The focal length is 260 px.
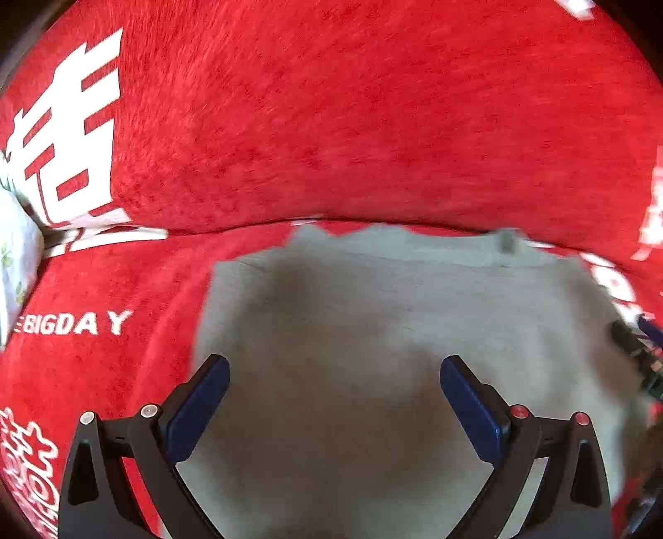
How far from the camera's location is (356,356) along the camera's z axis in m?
0.156

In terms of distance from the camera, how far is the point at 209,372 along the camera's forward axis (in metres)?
0.095

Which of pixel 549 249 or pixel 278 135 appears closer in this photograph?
pixel 278 135

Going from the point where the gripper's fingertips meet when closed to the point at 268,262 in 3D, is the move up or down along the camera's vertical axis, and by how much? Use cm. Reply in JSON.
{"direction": "up", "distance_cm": 5.1}

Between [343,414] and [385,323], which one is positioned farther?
[385,323]

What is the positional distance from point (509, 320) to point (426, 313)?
0.079 metres

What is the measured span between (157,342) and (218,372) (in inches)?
4.95

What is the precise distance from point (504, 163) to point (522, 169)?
0.019 metres

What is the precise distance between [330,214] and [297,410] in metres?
0.159

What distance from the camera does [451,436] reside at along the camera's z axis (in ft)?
0.406

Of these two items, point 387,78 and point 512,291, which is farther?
point 512,291

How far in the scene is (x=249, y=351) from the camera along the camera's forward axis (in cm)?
15.2

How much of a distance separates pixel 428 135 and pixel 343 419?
0.185 meters

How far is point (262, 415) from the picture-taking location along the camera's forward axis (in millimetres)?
130

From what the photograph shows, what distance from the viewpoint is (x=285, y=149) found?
0.157 meters

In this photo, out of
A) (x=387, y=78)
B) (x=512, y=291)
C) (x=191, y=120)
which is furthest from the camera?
(x=512, y=291)

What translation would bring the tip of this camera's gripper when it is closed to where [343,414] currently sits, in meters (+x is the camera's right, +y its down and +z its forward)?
(0.006, 0.040, 0.003)

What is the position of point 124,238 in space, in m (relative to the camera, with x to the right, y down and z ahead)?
(-0.266, -0.058, 0.241)

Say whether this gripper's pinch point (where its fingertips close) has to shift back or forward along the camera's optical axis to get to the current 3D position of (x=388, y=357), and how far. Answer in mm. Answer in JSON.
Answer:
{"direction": "forward", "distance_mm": 25}

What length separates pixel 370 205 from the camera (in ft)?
0.660

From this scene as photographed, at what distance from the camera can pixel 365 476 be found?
11.1cm

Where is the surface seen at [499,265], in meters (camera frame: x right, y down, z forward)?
(0.160, -0.017, 0.210)

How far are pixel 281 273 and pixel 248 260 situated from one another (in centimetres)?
3.0

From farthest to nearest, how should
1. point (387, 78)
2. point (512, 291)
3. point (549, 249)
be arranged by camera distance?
point (549, 249) → point (512, 291) → point (387, 78)

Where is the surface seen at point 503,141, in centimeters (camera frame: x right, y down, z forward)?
(12.2, -10.2, 13.3)

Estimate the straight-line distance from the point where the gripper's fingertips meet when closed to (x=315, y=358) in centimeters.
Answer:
2.8

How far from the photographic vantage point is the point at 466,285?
0.196 m
